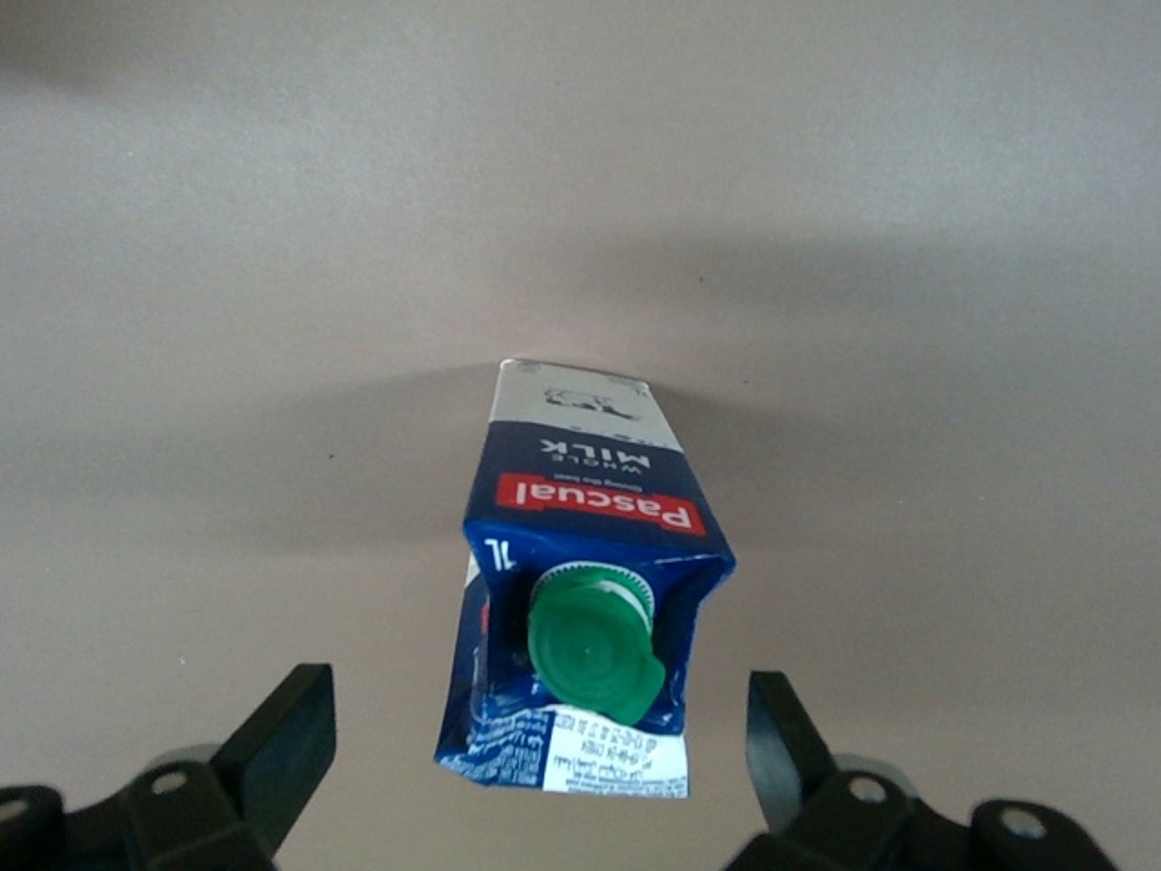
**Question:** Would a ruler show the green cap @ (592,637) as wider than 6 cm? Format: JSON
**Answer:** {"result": false}

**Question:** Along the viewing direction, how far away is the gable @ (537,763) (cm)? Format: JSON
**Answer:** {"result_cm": 18.0}

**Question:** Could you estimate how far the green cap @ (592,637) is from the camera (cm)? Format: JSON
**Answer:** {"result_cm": 16.5}

